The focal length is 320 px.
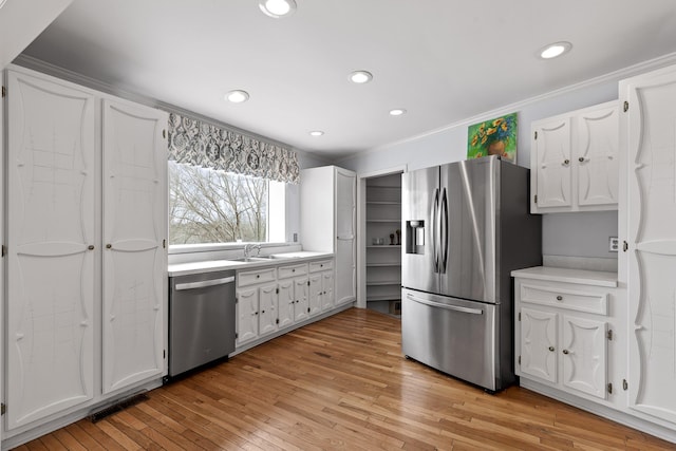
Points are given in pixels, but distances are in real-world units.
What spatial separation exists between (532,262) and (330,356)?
2.13 m

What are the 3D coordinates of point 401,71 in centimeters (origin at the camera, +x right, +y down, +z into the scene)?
(51, -123, 254)

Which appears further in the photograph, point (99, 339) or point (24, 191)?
point (99, 339)

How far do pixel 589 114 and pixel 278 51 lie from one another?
7.91 feet

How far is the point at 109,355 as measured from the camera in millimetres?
2254

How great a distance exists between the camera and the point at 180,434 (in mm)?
2006

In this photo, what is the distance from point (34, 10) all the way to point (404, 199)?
2.83 metres

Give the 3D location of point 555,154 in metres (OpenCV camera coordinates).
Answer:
(1.80, -0.59, 2.64)

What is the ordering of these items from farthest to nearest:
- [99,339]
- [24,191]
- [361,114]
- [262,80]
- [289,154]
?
[289,154]
[361,114]
[262,80]
[99,339]
[24,191]

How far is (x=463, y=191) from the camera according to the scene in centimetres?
271

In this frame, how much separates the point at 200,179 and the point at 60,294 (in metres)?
1.94

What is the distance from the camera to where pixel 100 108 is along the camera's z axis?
87.5 inches

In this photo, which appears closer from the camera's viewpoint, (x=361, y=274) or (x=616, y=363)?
(x=616, y=363)

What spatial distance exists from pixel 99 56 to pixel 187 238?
6.07 feet

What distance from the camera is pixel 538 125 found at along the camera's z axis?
275 centimetres

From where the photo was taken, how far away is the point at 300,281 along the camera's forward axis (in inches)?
162

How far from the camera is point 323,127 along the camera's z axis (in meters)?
3.91

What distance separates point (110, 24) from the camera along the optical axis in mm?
1915

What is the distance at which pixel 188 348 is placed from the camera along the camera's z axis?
279cm

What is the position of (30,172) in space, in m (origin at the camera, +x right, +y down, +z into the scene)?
(-1.84, -0.32, 1.90)

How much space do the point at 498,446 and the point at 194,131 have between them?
366 cm

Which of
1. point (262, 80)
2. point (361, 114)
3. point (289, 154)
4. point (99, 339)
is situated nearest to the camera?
point (99, 339)

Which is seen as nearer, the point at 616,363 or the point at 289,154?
the point at 616,363
